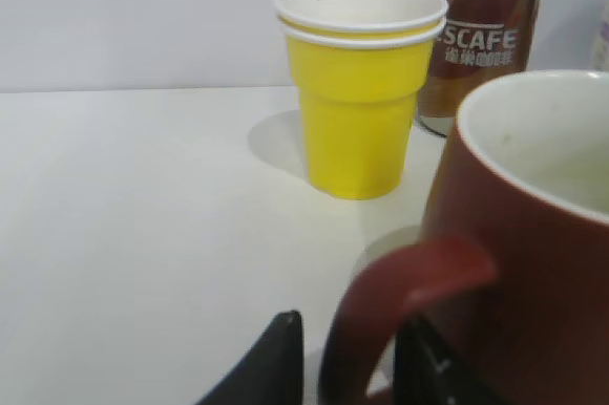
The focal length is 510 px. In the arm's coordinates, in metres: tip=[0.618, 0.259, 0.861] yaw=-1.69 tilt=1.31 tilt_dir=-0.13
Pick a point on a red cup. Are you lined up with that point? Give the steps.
Red cup: at (546, 292)
Where the gripper would land if lowered straight down: (347, 362)
Gap right in the image ≈ 0.039 m
Gap up in the image ≈ -0.002 m
Image right, in the arm's axes = (cos(yaw), sin(yaw)) = (cos(-1.69), sin(-1.69)) = (-0.119, -0.993)
Image up, in the arm's axes = (-sin(yaw), cos(yaw)) = (0.993, -0.119)
Move = gap right × image right + gap up × image up = 0.039 × (-0.119, -0.993) + (-0.002) × (0.993, -0.119) = (-0.007, -0.038) m
Target = tip + move = (0.618, 0.259) + (-0.007, -0.038) = (0.611, 0.221) m
Length of the move = √((-0.007)² + (-0.038)²) = 0.039 m
Lined up (within 0.02 m)? 0.039 ≥ 0.02, so no
